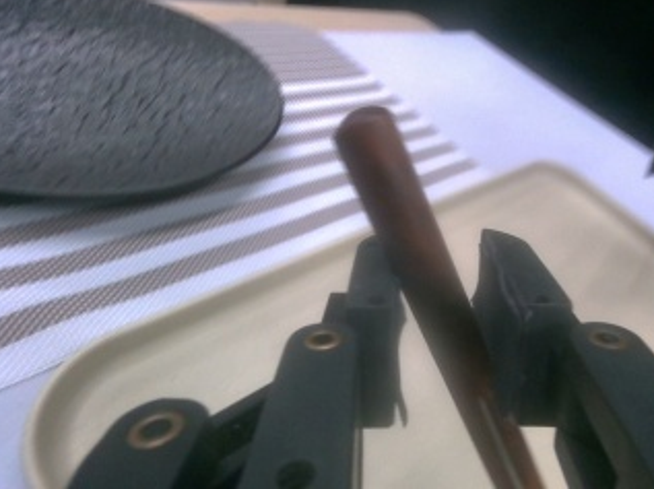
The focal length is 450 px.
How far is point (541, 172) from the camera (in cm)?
36.7
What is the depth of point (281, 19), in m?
0.452
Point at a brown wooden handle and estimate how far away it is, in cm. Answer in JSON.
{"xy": [403, 201], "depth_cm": 7.9}
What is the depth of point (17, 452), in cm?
13.3
